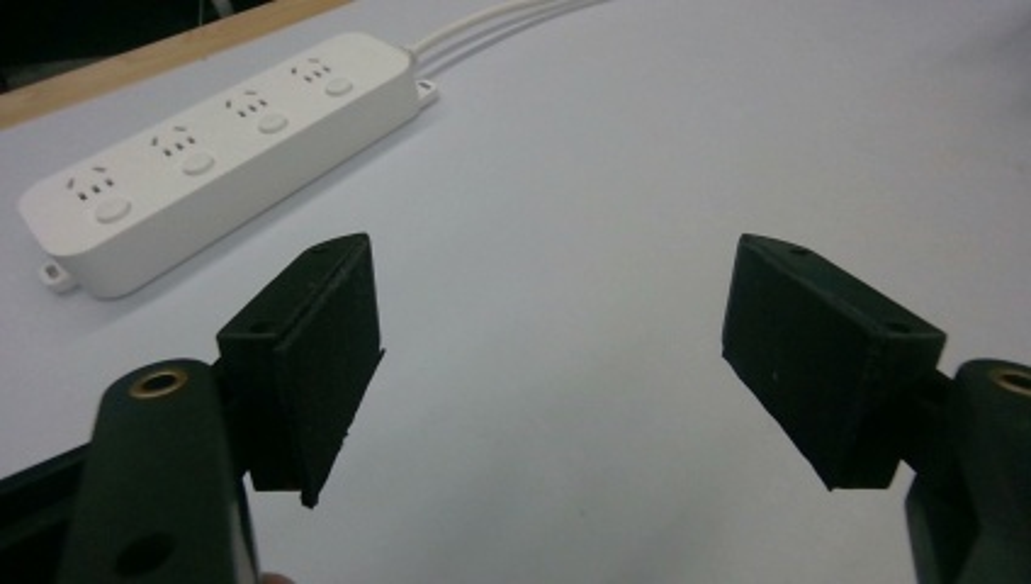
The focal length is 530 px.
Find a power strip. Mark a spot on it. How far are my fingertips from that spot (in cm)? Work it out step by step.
Where the fingertips would meet: at (539, 269), depth ≈ 10.8 cm
Power strip: at (220, 147), depth ≈ 26.3 cm
Ahead = object depth − fingertip depth = 26.3 − 10.8 = 15.5 cm
Right of the fingertips ≈ -15.3 cm
Down from the fingertips ≈ -6.8 cm
Straight-line distance = √(ahead² + right² + down²) = √(15.5² + (-15.3)² + (-6.8)²) = 22.8 cm
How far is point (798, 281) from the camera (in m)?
0.088
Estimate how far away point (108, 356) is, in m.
0.232
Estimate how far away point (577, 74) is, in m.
0.347
